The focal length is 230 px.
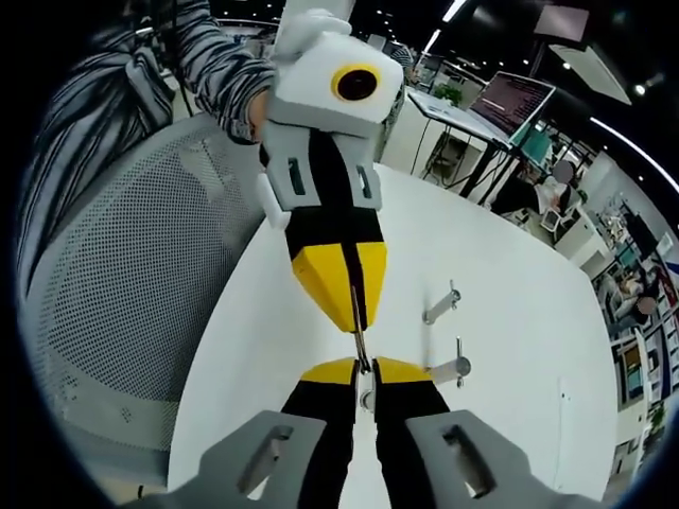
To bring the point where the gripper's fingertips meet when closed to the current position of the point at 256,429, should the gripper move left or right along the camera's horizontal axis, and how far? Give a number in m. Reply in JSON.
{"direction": "left", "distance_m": 0.031}

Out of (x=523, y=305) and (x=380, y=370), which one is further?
(x=523, y=305)

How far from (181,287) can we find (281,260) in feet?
0.421

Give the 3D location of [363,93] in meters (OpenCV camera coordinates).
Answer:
(0.006, -0.095, 0.103)

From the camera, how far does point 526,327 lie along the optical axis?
30.4 cm

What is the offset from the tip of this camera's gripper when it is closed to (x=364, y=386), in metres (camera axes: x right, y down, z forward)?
(0.008, 0.065, 0.075)

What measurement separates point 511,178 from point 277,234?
2.363m

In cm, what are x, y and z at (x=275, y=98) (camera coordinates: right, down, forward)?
(-4.3, -9.0, 9.6)

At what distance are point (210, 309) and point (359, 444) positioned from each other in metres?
0.228

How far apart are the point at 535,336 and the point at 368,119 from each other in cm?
43.5

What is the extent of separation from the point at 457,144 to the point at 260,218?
256.1 centimetres

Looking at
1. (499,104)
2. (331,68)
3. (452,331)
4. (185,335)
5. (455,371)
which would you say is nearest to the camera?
(331,68)

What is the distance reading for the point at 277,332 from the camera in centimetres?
21.3

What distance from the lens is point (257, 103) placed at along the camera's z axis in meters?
0.128

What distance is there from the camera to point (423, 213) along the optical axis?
411 mm

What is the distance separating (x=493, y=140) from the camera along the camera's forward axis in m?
0.424

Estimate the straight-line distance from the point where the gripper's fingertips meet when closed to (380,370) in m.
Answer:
0.032

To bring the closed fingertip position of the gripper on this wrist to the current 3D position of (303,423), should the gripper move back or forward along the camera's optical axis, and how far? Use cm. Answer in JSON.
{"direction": "back", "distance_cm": 7.5}

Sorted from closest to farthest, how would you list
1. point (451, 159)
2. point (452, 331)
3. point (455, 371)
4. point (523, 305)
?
1. point (455, 371)
2. point (452, 331)
3. point (523, 305)
4. point (451, 159)

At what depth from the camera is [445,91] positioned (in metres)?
2.283

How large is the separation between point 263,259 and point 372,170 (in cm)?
17.9

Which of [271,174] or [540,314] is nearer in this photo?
[271,174]

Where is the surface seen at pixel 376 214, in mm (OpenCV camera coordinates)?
(14, -28, 135)

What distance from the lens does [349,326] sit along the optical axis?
0.111 m

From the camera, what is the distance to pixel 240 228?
27.6 centimetres

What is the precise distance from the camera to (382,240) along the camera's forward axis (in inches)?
5.12
